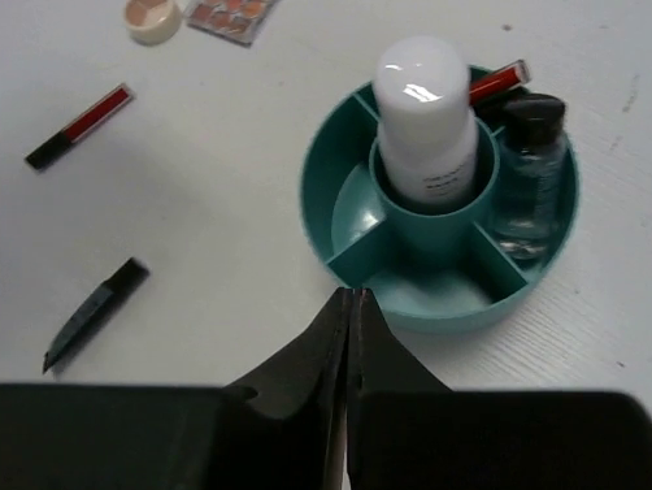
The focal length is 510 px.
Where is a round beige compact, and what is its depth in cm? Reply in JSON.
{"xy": [151, 12], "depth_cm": 44.6}
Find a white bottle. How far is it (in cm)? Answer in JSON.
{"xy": [429, 135], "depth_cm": 19.6}
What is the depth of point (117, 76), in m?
0.446
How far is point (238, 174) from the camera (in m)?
0.398
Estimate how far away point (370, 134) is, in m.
0.318
